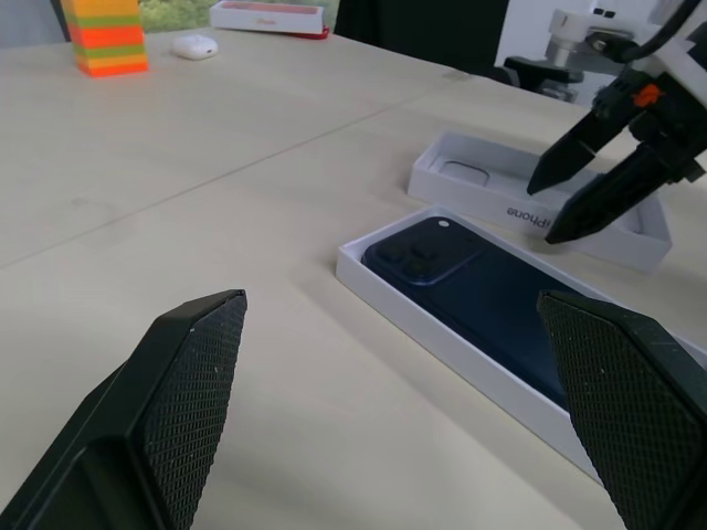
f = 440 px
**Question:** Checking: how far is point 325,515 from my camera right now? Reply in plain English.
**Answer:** Point 325,515 sits 13.7 centimeters from the camera.

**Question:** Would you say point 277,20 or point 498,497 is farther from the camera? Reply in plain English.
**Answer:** Given point 277,20 and point 498,497, the farther one from the lens is point 277,20.

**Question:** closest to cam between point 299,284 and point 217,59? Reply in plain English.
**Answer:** From the camera's viewpoint, the closer of point 299,284 and point 217,59 is point 299,284.

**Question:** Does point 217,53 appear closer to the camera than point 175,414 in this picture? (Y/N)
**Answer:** N

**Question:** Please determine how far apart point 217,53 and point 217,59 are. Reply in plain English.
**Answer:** The actual distance between point 217,53 and point 217,59 is close to 1.5 centimeters.

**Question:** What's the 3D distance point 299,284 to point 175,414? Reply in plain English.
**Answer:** The distance from point 299,284 to point 175,414 is 16.5 centimeters.

